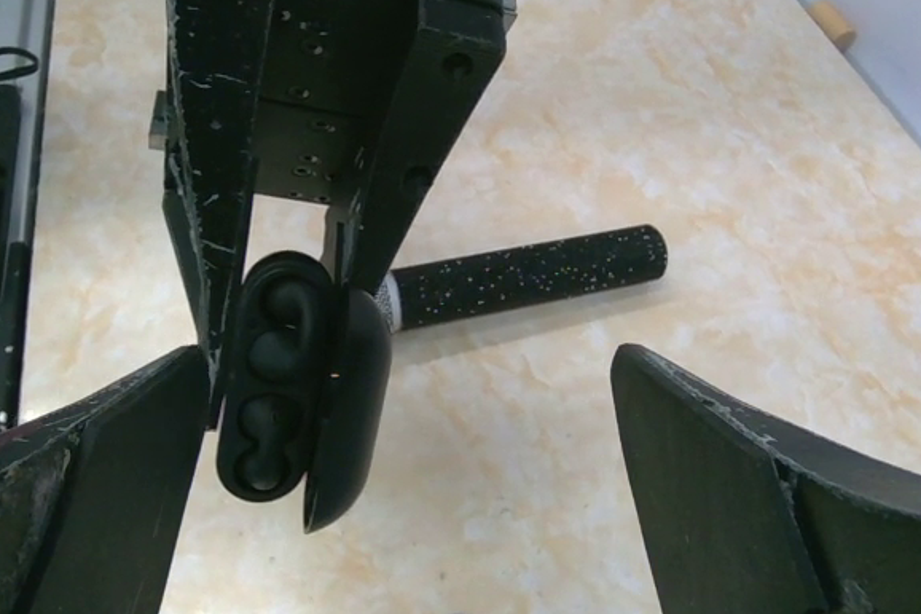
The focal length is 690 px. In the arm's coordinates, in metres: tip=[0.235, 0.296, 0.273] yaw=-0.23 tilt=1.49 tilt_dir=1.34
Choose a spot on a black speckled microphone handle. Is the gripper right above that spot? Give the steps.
Black speckled microphone handle: at (548, 271)
Going straight down, the gripper lands at: (368, 596)
Error right in the image: about 0.105 m
Error up in the image: about 0.187 m
Image right, in the arm's axes = (cos(yaw), sin(yaw)) = (cos(-0.23), sin(-0.23)) = (0.974, -0.228)
Image up, in the arm's axes = (-sin(yaw), cos(yaw)) = (0.228, 0.974)
Move = error right * image right + error up * image up = 0.105 * (0.974, -0.228) + 0.187 * (0.228, 0.974) = (0.145, 0.158) m
Target = tip + move = (0.235, 0.296) + (0.145, 0.158) = (0.380, 0.454) m
Distance to move = sqrt(0.145^2 + 0.158^2) = 0.214 m
Lined up (within 0.02 m)? 0.214 >= 0.02, so no
